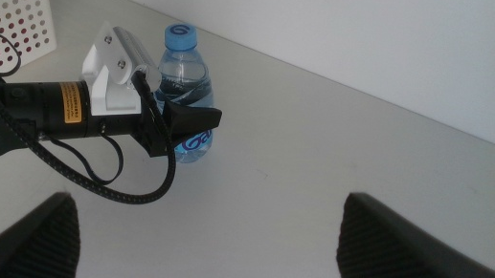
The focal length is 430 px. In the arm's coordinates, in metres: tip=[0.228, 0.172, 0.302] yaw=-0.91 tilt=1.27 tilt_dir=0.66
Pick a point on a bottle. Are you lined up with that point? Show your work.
Bottle: pixel (184, 77)
Going straight down, the gripper lands: below the picture
Error right in the picture ≈ -0.012 m
Error up in the picture ≈ 0.283 m
Picture right, in the arm's axes = (cos(yaw), sin(yaw)) = (cos(-0.91), sin(-0.91)) = (0.614, -0.790)
Picture up, in the arm's axes = (-sin(yaw), cos(yaw)) = (0.790, 0.614)
Move = error right * picture right + error up * picture up = -0.012 * (0.614, -0.790) + 0.283 * (0.790, 0.614) = (0.216, 0.183) m
New position = tip + move = (0.228, 0.172) + (0.216, 0.183) = (0.444, 0.355) m
Length of the move = sqrt(0.216^2 + 0.183^2) = 0.283 m
Lined up (within 0.02 m)? 0.283 >= 0.02, so no
